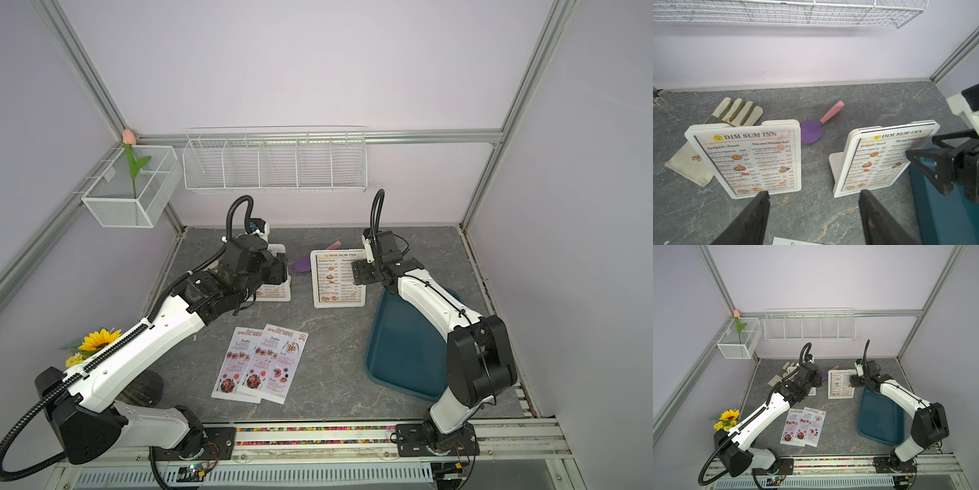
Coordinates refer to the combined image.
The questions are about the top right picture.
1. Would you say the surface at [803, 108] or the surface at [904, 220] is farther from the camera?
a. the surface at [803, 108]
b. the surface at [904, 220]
a
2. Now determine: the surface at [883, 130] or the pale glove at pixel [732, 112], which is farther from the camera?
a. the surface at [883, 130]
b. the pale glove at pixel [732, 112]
b
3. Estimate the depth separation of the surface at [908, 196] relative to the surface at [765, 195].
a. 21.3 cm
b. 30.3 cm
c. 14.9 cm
b
